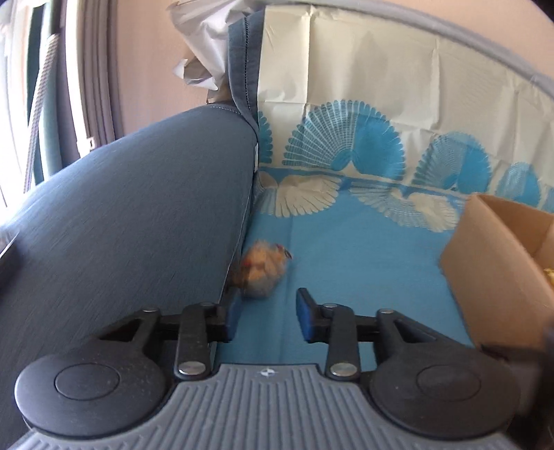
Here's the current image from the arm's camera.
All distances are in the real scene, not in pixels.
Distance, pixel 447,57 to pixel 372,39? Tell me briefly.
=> Around 7.9 inches, point to point.
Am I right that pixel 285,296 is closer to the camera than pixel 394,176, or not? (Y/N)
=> Y
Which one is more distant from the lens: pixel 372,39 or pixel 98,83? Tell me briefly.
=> Pixel 98,83, by depth.
